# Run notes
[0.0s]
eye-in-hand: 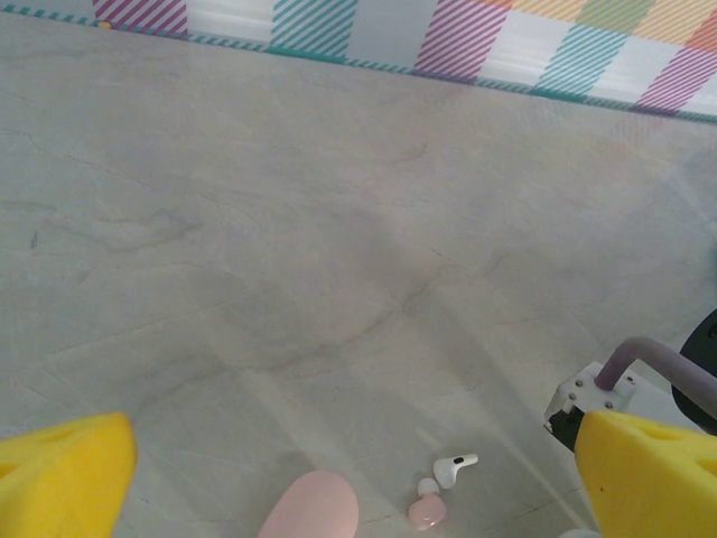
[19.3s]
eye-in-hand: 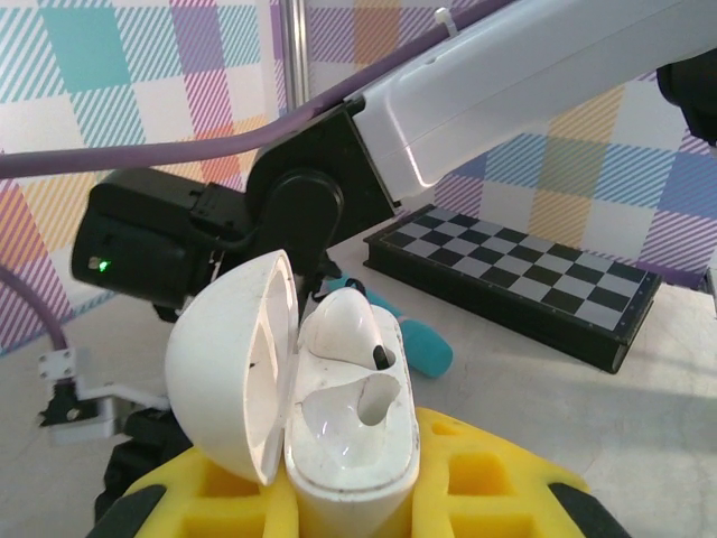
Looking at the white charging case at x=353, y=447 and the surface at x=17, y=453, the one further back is the surface at x=17, y=453.
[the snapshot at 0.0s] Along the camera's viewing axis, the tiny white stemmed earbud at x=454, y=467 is 25.9 centimeters out.
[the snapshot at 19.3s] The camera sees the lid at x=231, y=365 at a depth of 5.8 centimeters.
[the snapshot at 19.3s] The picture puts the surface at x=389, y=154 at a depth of 20.3 centimeters.
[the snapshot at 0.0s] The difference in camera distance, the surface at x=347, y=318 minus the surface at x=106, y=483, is 22.5 centimeters.
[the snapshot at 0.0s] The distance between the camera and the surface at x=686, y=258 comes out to 44.9 centimeters.
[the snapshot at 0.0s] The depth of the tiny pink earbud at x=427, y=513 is 24.3 centimeters.
